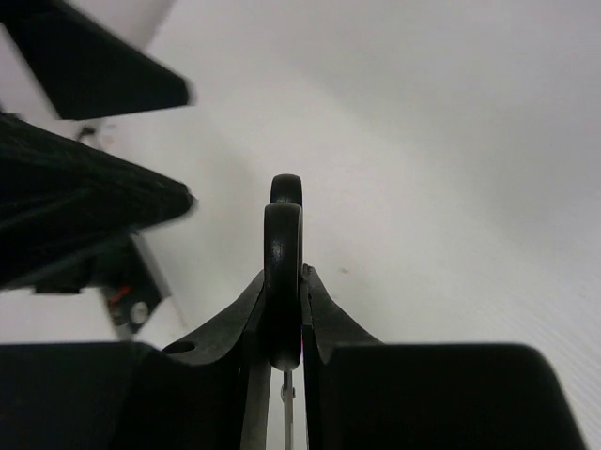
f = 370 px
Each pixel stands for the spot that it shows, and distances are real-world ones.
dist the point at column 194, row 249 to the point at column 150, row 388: 455 mm
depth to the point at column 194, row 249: 473 mm
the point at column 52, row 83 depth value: 198 mm
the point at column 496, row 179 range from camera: 293 mm
